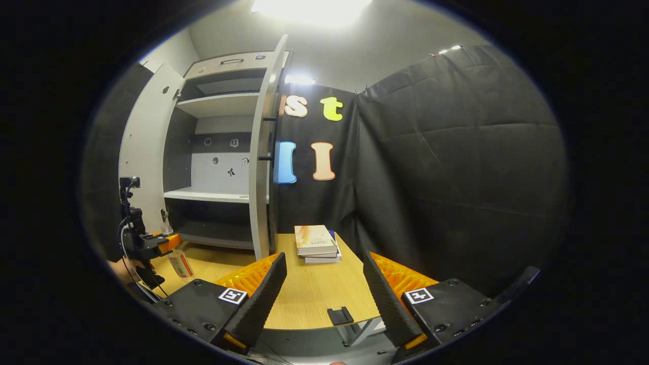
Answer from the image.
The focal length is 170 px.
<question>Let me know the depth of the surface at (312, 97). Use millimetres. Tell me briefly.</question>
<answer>The range from the camera to the surface at (312, 97) is 1130 mm.</answer>
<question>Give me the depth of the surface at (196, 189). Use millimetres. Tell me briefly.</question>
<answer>In this image, the depth of the surface at (196, 189) is roughly 658 mm.</answer>
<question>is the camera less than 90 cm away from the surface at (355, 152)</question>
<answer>No</answer>
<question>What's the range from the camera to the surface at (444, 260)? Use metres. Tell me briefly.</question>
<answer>The depth of the surface at (444, 260) is 0.53 m.</answer>
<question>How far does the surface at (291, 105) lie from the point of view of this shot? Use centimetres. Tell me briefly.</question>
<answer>From the lens, the surface at (291, 105) is about 105 cm away.</answer>
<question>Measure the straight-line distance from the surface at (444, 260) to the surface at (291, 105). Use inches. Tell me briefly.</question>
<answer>The estimated distance from the surface at (291, 105) to the surface at (444, 260) is 58 in.</answer>
